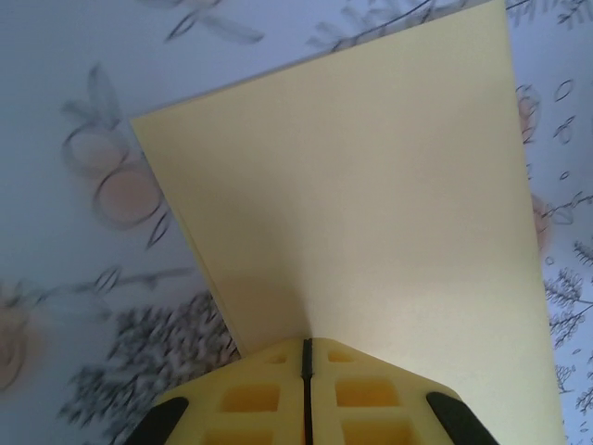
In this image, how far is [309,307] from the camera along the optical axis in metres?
0.092

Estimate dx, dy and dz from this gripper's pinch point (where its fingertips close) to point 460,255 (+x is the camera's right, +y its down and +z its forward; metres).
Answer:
(0.046, -0.025, 0.014)

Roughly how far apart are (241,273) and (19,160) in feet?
0.153

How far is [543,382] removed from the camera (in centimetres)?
14.3

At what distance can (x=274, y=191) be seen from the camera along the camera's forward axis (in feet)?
0.266

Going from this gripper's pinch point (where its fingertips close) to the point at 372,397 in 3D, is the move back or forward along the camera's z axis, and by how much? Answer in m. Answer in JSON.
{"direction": "back", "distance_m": 0.022}

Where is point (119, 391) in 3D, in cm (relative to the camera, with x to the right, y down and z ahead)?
(-4.0, 3.7, 7.8)

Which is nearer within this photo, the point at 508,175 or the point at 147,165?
the point at 147,165

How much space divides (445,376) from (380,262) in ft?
0.176

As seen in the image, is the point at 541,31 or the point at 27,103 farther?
the point at 541,31

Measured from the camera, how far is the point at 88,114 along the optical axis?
0.065m

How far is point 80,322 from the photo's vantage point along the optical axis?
7.2cm

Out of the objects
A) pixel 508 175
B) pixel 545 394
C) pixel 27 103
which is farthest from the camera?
pixel 545 394

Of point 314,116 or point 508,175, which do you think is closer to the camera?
point 314,116

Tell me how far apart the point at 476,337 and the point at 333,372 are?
73 mm

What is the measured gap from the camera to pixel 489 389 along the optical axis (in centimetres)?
13.1

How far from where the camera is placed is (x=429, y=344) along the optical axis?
0.113m

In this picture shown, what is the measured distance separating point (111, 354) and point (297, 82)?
0.231 feet

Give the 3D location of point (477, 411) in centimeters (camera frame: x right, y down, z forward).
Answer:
(6.5, 6.9, 13.1)

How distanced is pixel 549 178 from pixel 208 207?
10.9 cm

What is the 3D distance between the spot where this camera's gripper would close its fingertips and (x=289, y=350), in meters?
0.013

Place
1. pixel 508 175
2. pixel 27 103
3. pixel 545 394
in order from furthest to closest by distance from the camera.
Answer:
1. pixel 545 394
2. pixel 508 175
3. pixel 27 103

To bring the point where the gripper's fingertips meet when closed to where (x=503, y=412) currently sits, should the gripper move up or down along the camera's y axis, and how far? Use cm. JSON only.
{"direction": "down", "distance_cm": 3.9}

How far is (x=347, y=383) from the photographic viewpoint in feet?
0.229

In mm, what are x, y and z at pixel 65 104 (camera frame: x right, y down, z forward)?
(-41, -21, 63)

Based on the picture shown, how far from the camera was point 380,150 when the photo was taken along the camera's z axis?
8.9 cm
